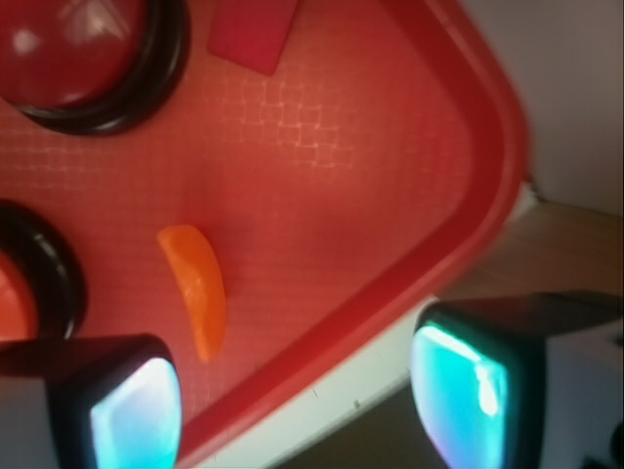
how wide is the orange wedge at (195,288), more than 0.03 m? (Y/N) N
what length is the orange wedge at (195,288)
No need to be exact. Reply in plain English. Somewhere around 0.06 m.
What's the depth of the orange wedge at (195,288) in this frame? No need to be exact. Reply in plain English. 0.14 m.
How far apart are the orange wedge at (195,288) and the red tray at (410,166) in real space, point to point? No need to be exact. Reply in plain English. Estimated: 0.11 m.
